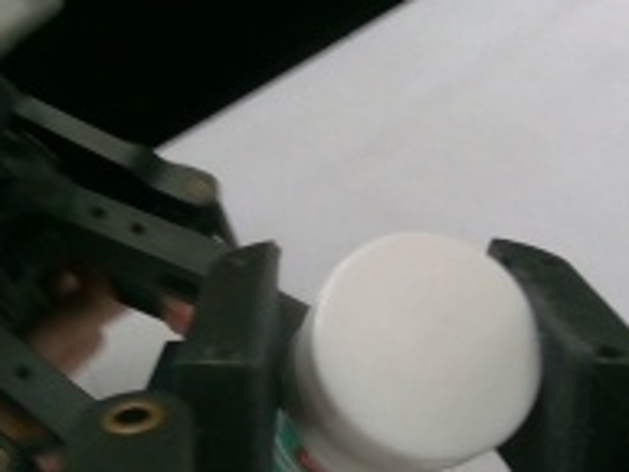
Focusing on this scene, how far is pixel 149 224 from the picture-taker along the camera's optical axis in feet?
0.55

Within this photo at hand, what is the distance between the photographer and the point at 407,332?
0.272 feet

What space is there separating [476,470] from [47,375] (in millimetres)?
133

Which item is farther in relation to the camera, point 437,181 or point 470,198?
point 437,181

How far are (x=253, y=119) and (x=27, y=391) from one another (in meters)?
0.36

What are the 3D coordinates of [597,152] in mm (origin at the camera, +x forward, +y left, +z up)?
(318, -127, 37)

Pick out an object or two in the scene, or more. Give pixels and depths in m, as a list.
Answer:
- white round cap (417, 345): 0.082 m

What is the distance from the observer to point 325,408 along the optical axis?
0.08 m

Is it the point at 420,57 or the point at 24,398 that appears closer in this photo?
the point at 24,398

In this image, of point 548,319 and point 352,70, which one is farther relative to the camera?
point 352,70

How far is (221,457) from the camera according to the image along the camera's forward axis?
0.07 m

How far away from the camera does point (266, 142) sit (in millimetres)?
454

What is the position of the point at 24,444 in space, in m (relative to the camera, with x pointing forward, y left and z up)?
(0.140, 0.058, -0.041)

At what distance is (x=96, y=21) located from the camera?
3.048 feet

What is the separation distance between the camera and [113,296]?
18.8 centimetres

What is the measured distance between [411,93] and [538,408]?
1.202 ft

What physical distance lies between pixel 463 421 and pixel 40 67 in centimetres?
93.6

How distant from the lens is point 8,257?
165mm
